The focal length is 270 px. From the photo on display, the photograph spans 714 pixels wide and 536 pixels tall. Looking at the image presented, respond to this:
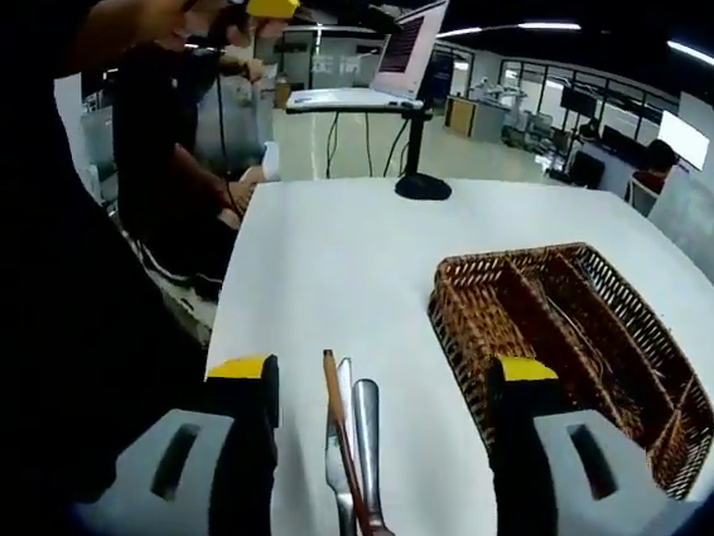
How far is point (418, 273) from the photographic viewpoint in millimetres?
295

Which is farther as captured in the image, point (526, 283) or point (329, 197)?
point (329, 197)

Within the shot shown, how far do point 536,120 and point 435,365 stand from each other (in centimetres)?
599.0

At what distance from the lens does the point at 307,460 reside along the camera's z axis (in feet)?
0.474

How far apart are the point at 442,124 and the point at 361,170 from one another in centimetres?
399.2

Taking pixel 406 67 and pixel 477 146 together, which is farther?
pixel 477 146

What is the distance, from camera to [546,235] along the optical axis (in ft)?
1.214

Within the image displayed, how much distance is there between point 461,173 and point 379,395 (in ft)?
10.240

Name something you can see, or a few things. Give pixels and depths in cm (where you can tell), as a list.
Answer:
- seated person (168, 154)
- basket (458, 328): 19.2 cm
- loose utensils (366, 462): 14.5 cm
- stand (416, 143): 65.6 cm

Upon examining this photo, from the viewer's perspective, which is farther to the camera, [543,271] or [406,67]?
[406,67]

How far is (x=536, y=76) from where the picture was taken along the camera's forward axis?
3.548m

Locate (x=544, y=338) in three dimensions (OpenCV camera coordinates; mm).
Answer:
(166, 68, 191)

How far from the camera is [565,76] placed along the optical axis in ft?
9.965

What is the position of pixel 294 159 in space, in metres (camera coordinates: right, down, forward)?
(-0.741, -1.240, 2.852)

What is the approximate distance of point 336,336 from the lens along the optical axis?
0.749ft

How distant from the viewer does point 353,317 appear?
9.65 inches

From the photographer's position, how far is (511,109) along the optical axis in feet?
13.647

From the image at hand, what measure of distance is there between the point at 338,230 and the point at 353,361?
0.194 metres
